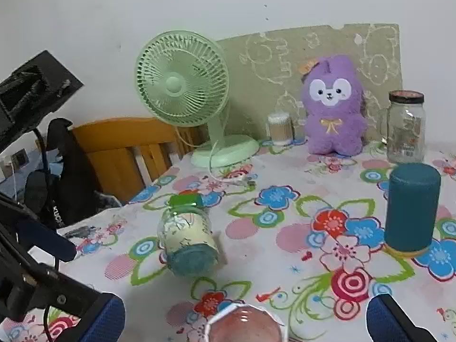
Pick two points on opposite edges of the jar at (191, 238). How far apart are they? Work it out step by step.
True size ~ 6.7 cm
Opposite edges: (161, 248), (211, 233)
Size in the image = sqrt((211 - 161)**2 + (248 - 233)**2) = 52 px
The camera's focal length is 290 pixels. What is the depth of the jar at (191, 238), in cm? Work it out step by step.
Distance = focal length * true size / size in the image = 290 * 6.7 / 52 = 37.4 cm
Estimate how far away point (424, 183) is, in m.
0.267
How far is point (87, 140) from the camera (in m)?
1.005
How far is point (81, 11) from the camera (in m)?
0.724
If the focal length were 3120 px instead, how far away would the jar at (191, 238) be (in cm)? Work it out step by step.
Distance = focal length * true size / size in the image = 3120 * 6.7 / 52 = 402.0 cm
